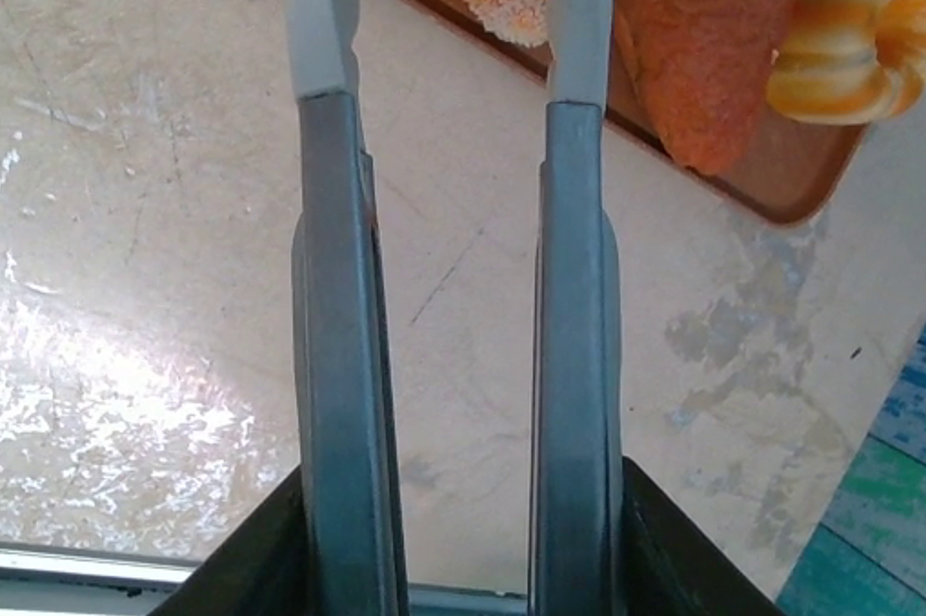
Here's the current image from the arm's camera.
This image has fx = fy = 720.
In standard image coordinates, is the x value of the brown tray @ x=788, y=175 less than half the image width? no
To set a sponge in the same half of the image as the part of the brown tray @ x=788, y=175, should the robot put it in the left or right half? right
